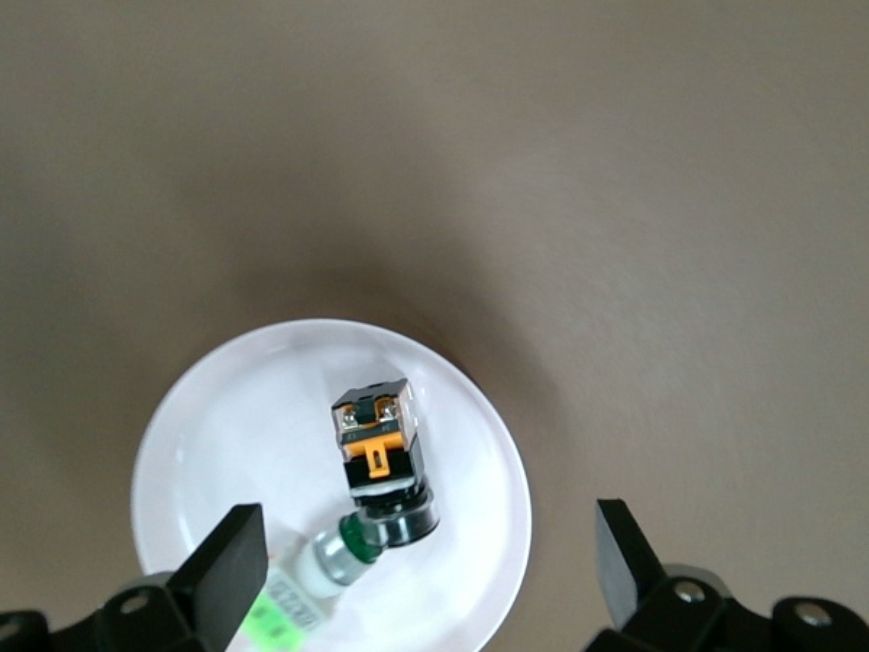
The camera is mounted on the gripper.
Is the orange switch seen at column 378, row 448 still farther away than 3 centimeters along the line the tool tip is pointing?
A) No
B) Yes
B) Yes
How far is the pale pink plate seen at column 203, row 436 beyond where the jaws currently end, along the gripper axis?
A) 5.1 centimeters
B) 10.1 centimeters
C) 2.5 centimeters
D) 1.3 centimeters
B) 10.1 centimeters
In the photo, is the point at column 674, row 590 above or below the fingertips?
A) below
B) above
A) below
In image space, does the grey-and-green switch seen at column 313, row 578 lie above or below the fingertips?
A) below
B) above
A) below
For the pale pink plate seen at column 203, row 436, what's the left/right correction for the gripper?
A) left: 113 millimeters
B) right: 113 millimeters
A) left: 113 millimeters
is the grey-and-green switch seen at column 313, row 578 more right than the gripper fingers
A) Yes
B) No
B) No
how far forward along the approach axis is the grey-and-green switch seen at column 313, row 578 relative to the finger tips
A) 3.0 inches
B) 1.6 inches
A) 3.0 inches
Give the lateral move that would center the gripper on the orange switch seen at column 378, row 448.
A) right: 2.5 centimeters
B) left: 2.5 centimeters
B) left: 2.5 centimeters
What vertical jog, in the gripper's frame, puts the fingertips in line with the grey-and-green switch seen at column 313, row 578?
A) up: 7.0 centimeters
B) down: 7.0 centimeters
B) down: 7.0 centimeters
